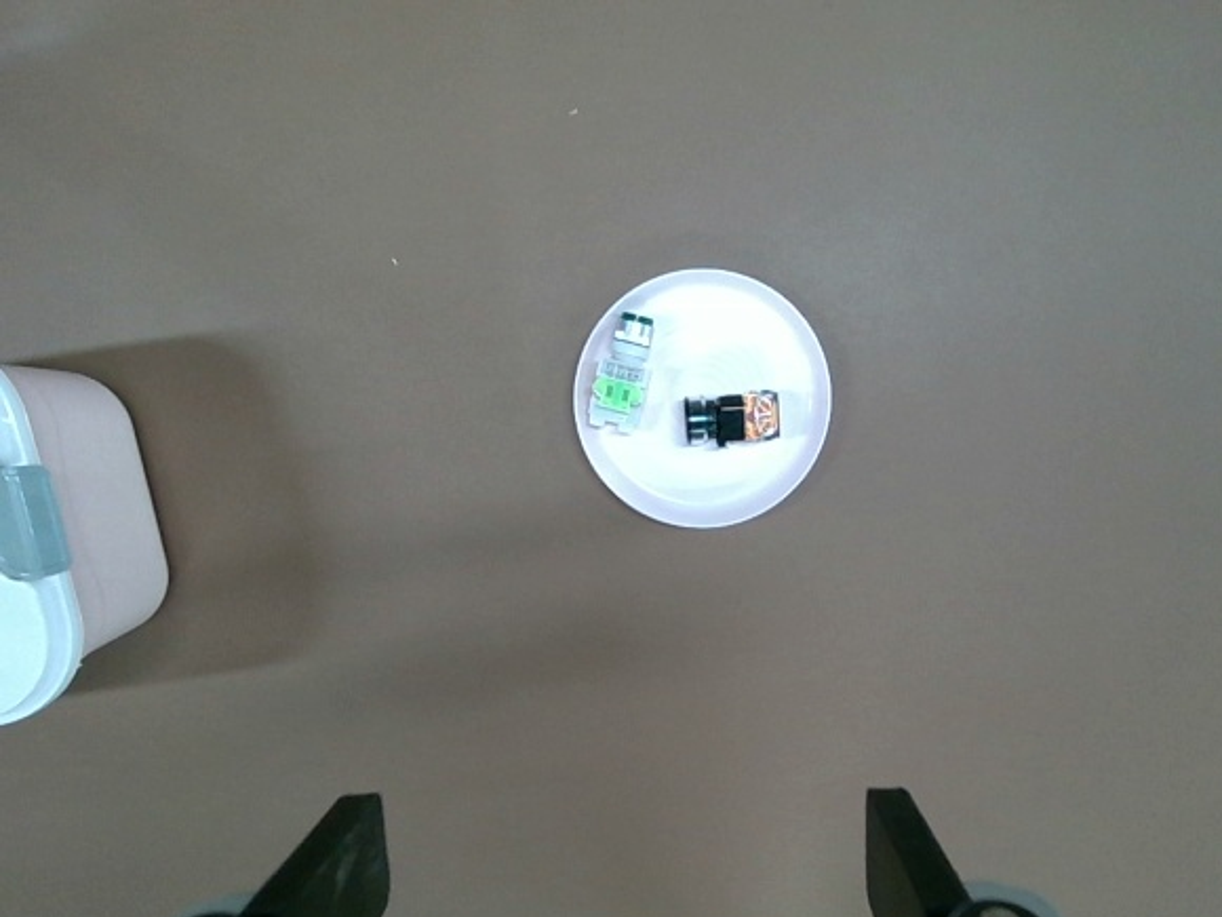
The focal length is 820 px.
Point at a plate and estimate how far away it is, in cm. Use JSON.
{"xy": [727, 336], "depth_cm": 59.4}
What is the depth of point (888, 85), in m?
0.568
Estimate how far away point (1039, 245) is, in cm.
58.3
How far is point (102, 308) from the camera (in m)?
0.601
